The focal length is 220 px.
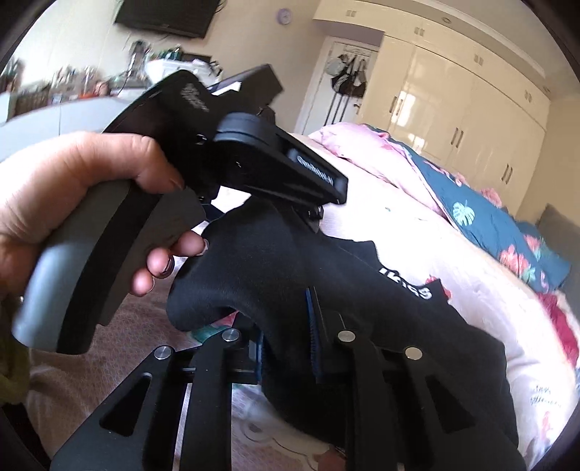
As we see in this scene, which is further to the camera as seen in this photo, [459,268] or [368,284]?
[459,268]

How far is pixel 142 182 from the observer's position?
7.4 cm

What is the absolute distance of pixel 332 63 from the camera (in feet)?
8.253

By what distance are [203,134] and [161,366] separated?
0.087m

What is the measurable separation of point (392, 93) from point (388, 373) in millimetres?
2803

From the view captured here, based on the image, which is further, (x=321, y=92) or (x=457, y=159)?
(x=321, y=92)

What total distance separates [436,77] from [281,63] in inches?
73.69

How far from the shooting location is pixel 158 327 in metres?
0.133

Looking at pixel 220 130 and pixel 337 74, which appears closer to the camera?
pixel 220 130

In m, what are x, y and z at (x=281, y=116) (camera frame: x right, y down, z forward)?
(-0.096, -1.725, 2.820)

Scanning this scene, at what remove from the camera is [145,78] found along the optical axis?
87.2 centimetres

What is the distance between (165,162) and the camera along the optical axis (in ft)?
0.254

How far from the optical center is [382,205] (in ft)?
1.760

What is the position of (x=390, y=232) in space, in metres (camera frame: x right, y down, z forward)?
(0.210, -0.013, 0.425)

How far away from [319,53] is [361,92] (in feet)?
3.186

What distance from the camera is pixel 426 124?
75.62 inches

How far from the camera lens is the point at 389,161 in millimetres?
1003
